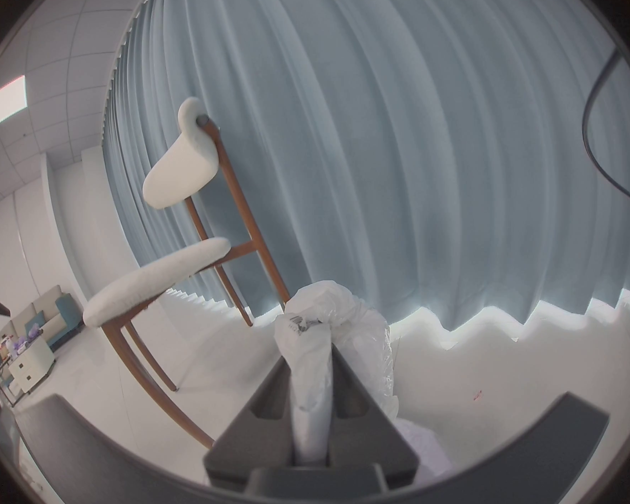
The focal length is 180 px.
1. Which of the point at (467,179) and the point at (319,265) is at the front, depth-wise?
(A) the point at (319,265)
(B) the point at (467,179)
B
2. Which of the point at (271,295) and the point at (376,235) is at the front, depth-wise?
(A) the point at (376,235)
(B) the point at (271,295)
A
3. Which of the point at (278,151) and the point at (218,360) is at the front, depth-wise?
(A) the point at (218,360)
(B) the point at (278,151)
B
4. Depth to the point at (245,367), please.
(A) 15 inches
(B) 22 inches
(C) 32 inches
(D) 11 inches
B
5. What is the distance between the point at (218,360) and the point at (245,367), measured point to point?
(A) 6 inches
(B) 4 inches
A
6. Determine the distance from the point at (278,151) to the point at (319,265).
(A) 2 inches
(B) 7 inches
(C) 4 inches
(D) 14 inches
D
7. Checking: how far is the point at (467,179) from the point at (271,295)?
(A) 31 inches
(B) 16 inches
A
